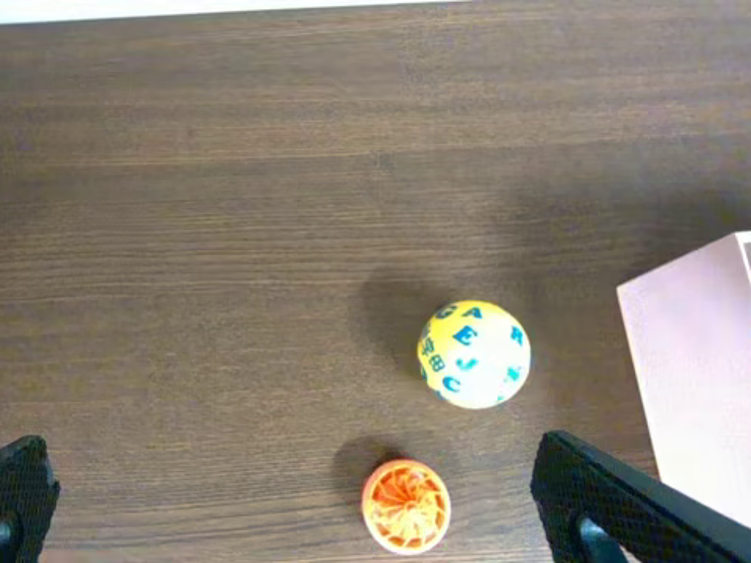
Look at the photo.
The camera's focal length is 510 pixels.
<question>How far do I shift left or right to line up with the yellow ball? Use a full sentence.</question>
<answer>The side-to-side move that centers the gripper on the yellow ball is 9.8 cm to the right.</answer>
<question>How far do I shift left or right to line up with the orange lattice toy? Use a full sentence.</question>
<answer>The side-to-side move that centers the gripper on the orange lattice toy is 6.3 cm to the right.</answer>
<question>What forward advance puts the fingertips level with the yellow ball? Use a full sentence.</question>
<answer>The axial distance from the jaws to the yellow ball is 17.3 cm.</answer>
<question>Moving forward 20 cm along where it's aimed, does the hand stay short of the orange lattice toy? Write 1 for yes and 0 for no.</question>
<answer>0</answer>
